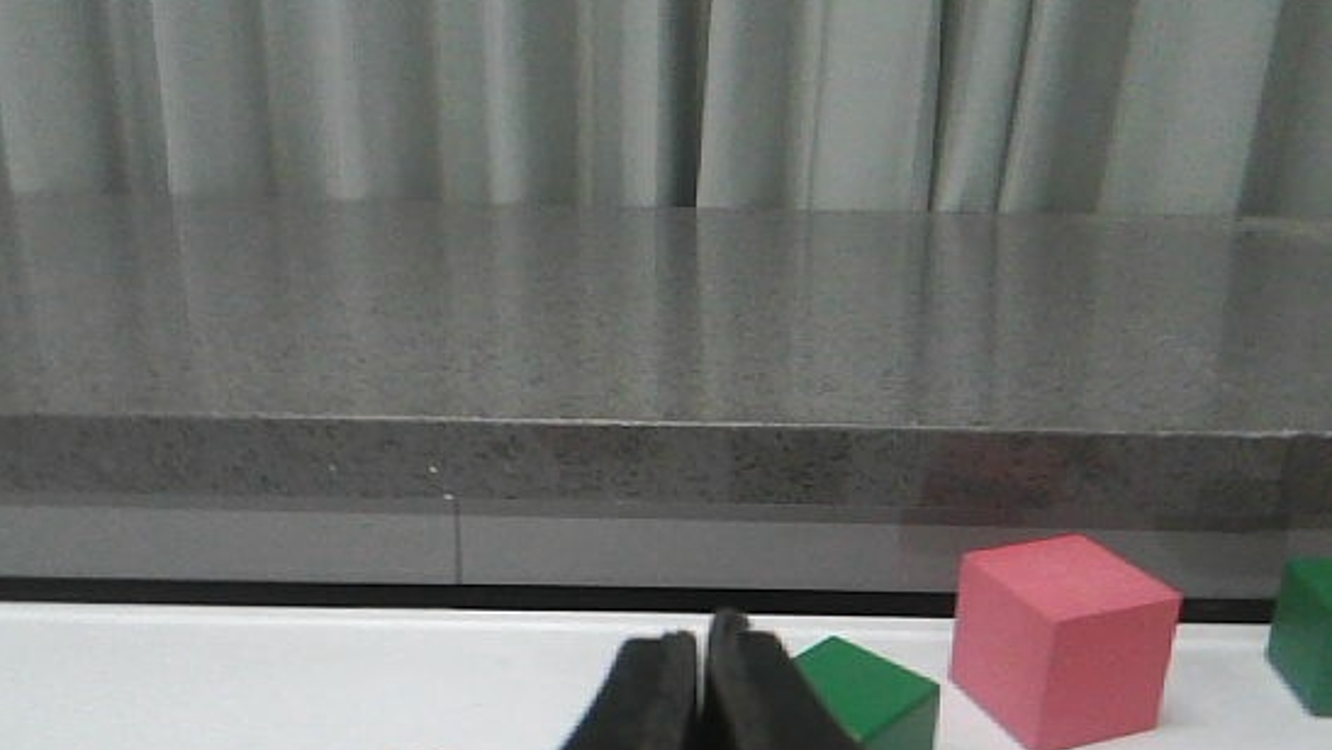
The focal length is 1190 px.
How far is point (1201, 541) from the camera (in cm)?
55.6
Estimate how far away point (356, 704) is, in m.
0.49
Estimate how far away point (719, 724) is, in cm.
10.8
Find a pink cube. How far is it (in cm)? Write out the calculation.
Position in the image: (1067, 629)
Endpoints: (956, 634), (1169, 654)
Span in the image = sqrt((1169 - 956)^2 + (654 - 634)^2) = 214 px
True span ≈ 8.3 cm
Depth = focal length * true span / span in the image = 1190 * 8.3 / 214 = 46.2 cm
